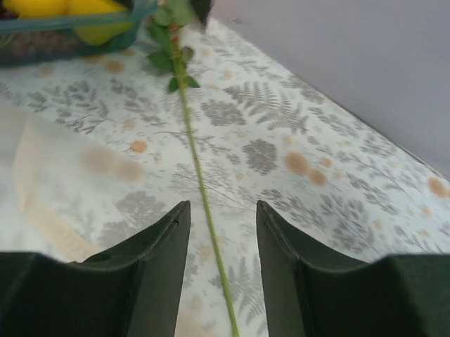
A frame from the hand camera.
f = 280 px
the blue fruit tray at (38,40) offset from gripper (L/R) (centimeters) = left by 24.5
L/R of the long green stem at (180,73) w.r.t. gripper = left
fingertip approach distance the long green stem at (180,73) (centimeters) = 31.9
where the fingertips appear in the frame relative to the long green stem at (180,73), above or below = below
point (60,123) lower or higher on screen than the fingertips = higher
